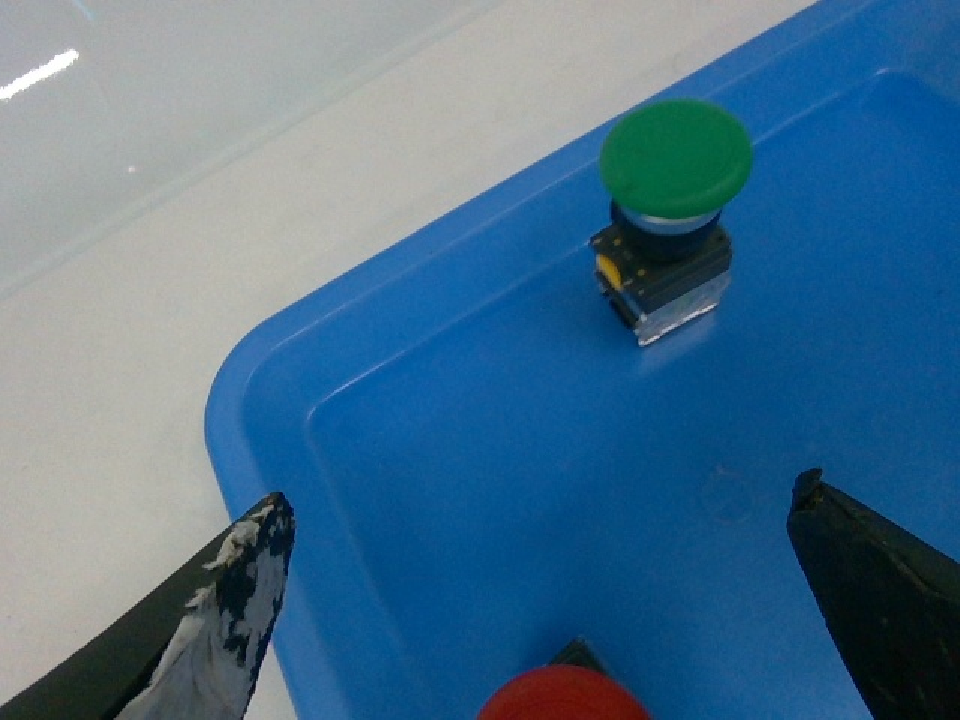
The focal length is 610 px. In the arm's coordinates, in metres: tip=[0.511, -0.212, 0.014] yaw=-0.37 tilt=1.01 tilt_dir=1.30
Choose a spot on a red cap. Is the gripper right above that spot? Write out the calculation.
Red cap: pixel (563, 695)
Spot straight below the gripper: (580, 591)
Error right in the picture ≈ -0.002 m
Error up in the picture ≈ -0.028 m
Picture right, in the arm's axes = (cos(yaw), sin(yaw)) = (cos(-0.37), sin(-0.37)) = (0.932, -0.362)
Picture up, in the arm's axes = (-sin(yaw), cos(yaw)) = (0.362, 0.932)
Move = error right · picture right + error up · picture up = -0.002 · (0.932, -0.362) + (-0.028) · (0.362, 0.932) = (-0.012, -0.025) m
Goal = tip + move = (0.511, -0.212) + (-0.012, -0.025) = (0.499, -0.237) m
Length of the move = √((-0.012)² + (-0.025)²) = 0.028 m
Lined up (within 0.02 m)? 0.028 ≥ 0.02, so no
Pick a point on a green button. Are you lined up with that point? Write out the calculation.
Green button: pixel (675, 158)
Spot straight below the gripper: (580, 591)
Error right in the picture ≈ 0.036 m
Error up in the picture ≈ 0.092 m
Picture right, in the arm's axes = (cos(yaw), sin(yaw)) = (cos(-0.37), sin(-0.37)) = (0.932, -0.362)
Picture up, in the arm's axes = (-sin(yaw), cos(yaw)) = (0.362, 0.932)
Move = error right · picture right + error up · picture up = 0.036 · (0.932, -0.362) + 0.092 · (0.362, 0.932) = (0.067, 0.073) m
Goal = tip + move = (0.511, -0.212) + (0.067, 0.073) = (0.578, -0.139) m
Length of the move = √(0.067² + 0.073²) = 0.099 m
Lined up (within 0.02 m)? 0.099 ≥ 0.02, so no
